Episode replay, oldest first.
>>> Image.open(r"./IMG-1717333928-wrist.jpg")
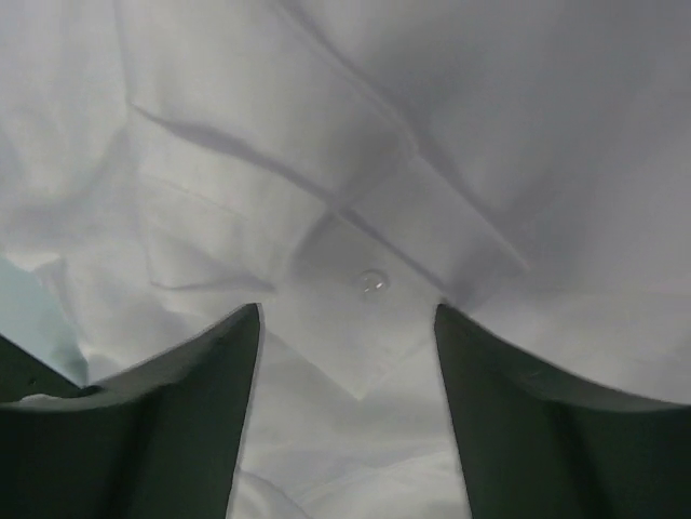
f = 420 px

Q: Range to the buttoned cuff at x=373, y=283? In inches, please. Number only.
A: 6.6
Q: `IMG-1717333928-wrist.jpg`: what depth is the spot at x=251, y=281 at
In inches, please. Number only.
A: 7.4
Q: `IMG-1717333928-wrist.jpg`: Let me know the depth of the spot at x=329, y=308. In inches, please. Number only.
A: 7.2
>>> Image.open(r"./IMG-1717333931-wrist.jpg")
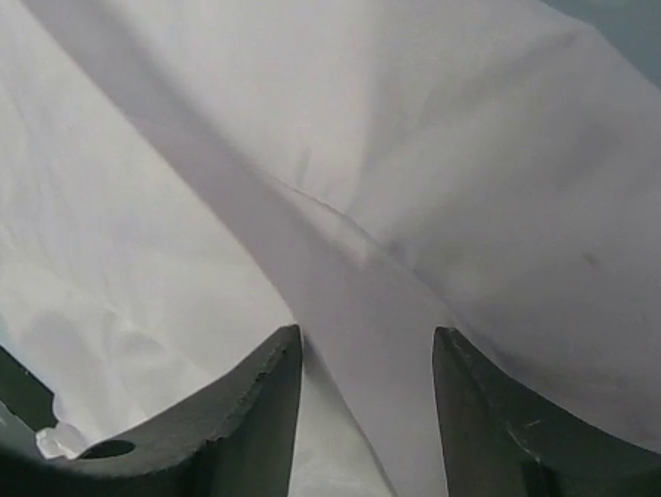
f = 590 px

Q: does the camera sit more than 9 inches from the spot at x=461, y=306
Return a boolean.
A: False
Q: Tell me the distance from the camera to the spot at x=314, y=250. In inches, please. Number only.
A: 6.8
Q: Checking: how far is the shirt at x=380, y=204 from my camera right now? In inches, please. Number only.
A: 5.7
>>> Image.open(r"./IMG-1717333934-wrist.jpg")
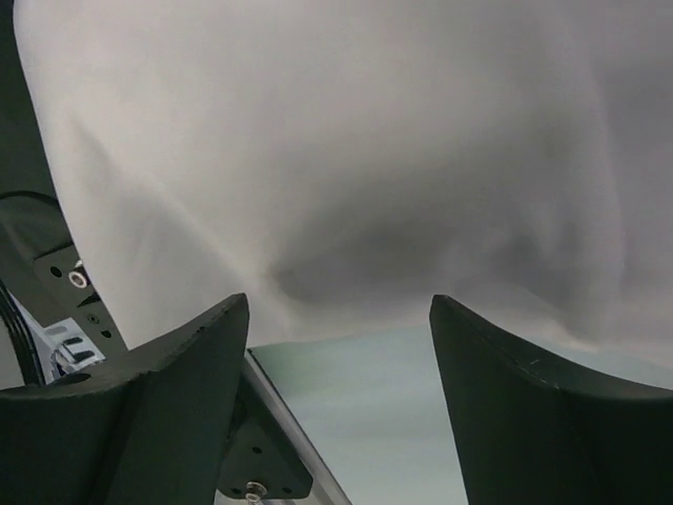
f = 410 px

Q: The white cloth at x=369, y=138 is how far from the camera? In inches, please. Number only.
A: 5.6
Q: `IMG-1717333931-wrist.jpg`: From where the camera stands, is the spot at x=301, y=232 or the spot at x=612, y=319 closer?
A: spot at x=612, y=319
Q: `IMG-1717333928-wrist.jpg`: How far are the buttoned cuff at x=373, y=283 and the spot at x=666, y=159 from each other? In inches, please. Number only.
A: 4.0
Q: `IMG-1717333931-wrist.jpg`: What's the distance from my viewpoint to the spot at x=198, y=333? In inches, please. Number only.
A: 9.5
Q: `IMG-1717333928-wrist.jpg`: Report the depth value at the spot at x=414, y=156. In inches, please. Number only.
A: 5.2
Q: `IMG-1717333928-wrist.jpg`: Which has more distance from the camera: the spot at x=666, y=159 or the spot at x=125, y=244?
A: spot at x=125, y=244
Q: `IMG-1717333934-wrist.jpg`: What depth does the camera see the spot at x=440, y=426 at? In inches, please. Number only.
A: 8.3
